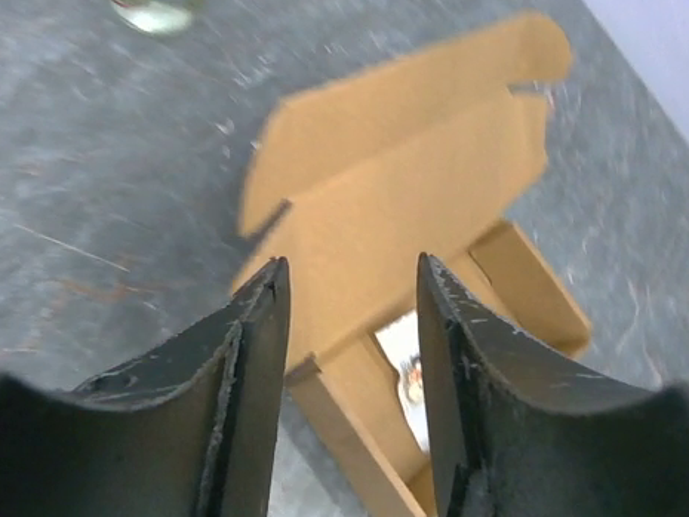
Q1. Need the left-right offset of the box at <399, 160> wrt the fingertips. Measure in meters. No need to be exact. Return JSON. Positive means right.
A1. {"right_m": 0.02}

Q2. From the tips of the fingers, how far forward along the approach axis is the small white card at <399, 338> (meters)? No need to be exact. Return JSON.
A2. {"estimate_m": 0.09}

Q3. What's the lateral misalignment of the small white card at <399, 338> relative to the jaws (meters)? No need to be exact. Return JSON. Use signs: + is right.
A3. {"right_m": 0.03}

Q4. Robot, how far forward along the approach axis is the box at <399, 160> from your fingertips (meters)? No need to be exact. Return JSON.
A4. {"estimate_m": 0.13}

